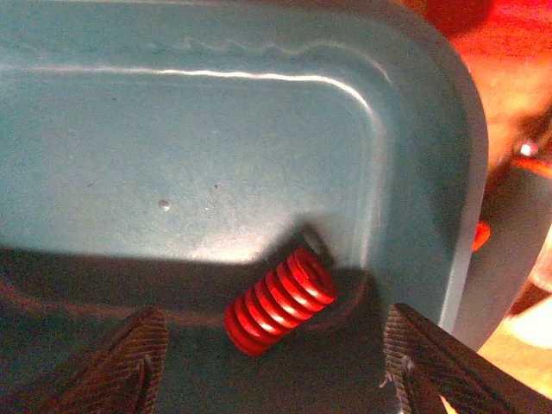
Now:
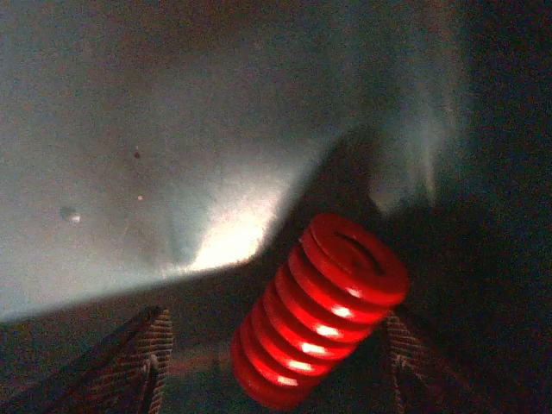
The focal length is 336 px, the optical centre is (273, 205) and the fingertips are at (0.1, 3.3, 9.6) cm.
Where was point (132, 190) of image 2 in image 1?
[204, 203]
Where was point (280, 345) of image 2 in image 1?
[261, 313]
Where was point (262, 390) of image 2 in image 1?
[242, 339]
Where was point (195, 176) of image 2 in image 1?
[241, 207]
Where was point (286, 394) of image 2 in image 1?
[255, 345]
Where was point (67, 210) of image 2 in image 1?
[164, 202]
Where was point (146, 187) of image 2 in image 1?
[212, 204]
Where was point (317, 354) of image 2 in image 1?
[281, 323]
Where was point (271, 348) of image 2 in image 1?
[255, 314]
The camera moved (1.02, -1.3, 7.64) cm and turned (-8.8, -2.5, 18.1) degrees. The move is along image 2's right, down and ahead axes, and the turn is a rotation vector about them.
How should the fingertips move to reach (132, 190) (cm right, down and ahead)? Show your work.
Match in image 1: (204, 203)
Lens distortion: small
Without the rotation = (204, 203) rotated by (8.8, 2.5, -18.1) degrees = (213, 171)
Disparity in x = 213 - 132 = 81 px
Pixels from centre = 213 - 273 = -60 px
Depth = (focal length * move right - pixels from centre * move ahead) / disparity = (336 * 1.02 - (-60) * 7.64) / 81 = (342.72 - (-458.4)) / 81 = 801.12 / 81 = 9.9 cm
Right of the camera = (x - centre x) * depth / focal length = (132 - 273) * 9.9 / 336 = -4.2 cm
Down from the camera = (y - centre y) * depth / focal length = (190 - 205) * 9.9 / 336 = -0.4 cm
From the fingertips = (right, down, depth) - fingertips = (-4.2, -0.4, 9.9) - (0.1, 3.3, 9.6) = (-4.3, -3.7, 0.3) cm
If I closed now, would that point be between the fingertips? no
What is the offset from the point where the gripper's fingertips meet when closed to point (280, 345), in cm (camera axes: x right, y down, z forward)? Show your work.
Match in image 1: (261, 313)
Lens distortion: small
Without the rotation = (261, 313) rotated by (8.8, 2.5, -18.1) degrees = (301, 255)
Disparity in y = 255 - 345 = -90 px
Pixels from centre = 255 - 205 = 50 px
Depth = (focal length * move down - pixels from centre * move ahead) / disparity = (336 * (-1.3) - 50 * 7.64) / (-90) = (-436.8 - 382) / (-90) = -818.8 / (-90) = 9.1 cm
Right of the camera = (x - centre x) * depth / focal length = (280 - 273) * 9.1 / 336 = 0.2 cm
Down from the camera = (y - centre y) * depth / focal length = (345 - 205) * 9.1 / 336 = 3.8 cm
From the fingertips = (right, down, depth) - fingertips = (0.2, 3.8, 9.1) - (0.1, 3.3, 9.6) = (0.1, 0.5, -0.5) cm
If I closed now, would that point be between the fingertips? yes
